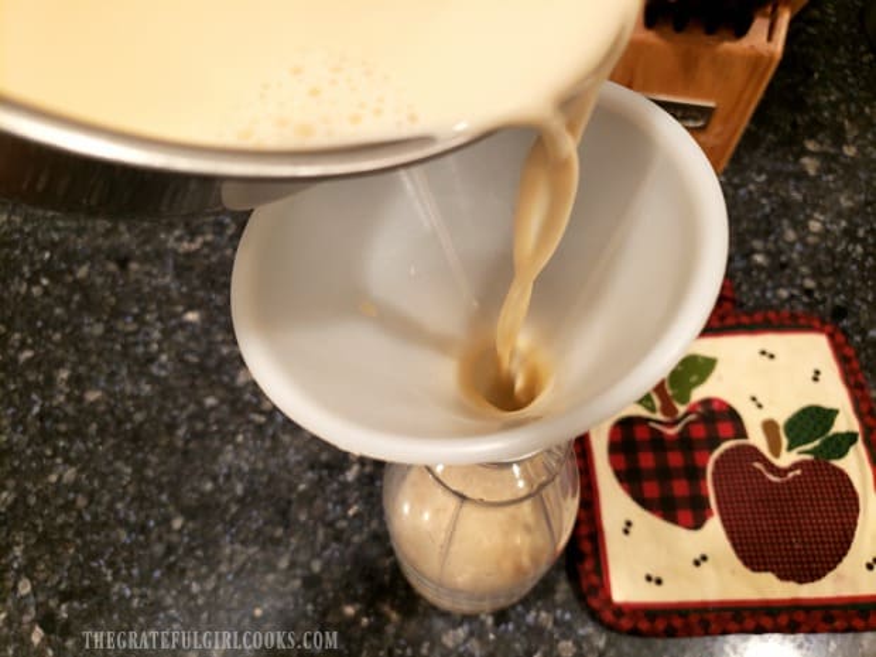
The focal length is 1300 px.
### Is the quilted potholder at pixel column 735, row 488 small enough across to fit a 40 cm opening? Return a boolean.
true

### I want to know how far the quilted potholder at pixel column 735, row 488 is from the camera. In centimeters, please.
76.1 cm

